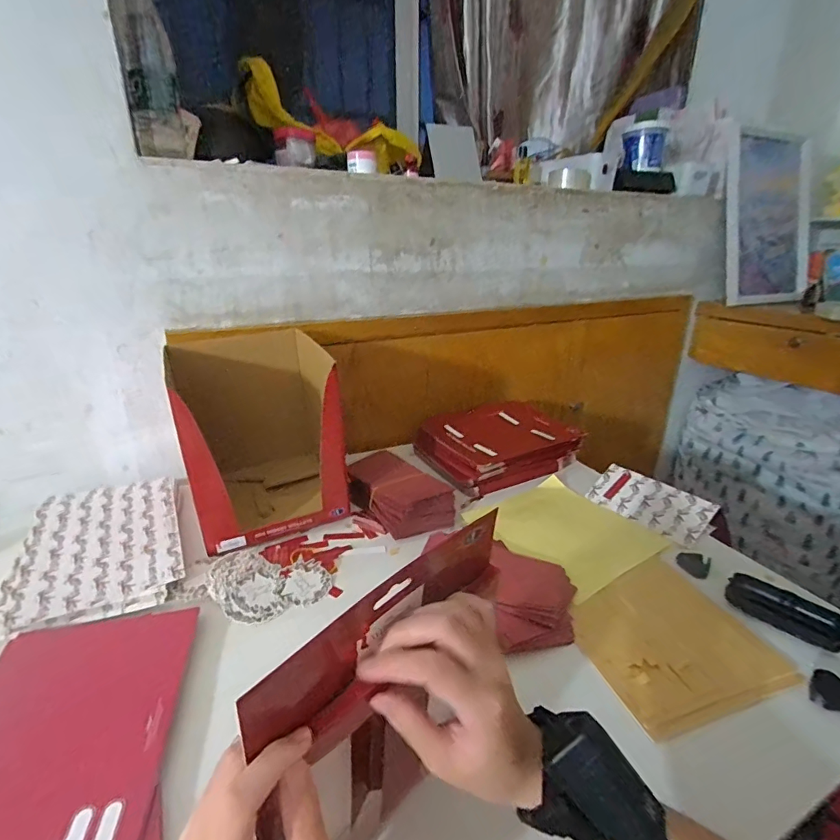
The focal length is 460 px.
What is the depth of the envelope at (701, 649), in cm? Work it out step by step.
Endpoints: (626, 572), (737, 712)
Real size ≈ 19.8 cm
Size in the image = √((737 - 626)² + (712 - 572)²) = 179 px
Depth = focal length · real size / size in the image = 460 · 19.8 / 179 = 50.9 cm
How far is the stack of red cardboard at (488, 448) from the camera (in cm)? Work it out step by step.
Endpoints: (427, 464), (576, 429)
Real size ≈ 29.8 cm
Size in the image = √((576 - 427)² + (464 - 429)²) = 153 px
Depth = focal length · real size / size in the image = 460 · 29.8 / 153 = 89.6 cm
